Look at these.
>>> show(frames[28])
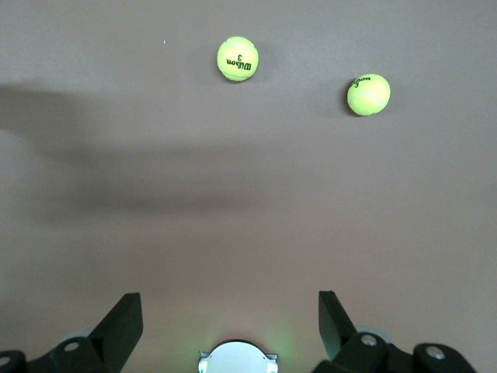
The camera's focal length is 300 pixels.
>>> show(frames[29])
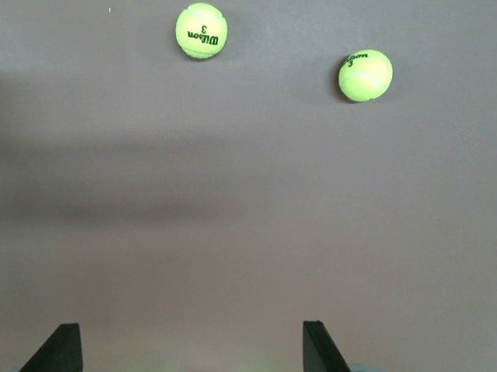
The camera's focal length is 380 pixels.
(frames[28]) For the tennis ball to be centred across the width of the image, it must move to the left.
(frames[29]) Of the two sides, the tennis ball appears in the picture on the right.
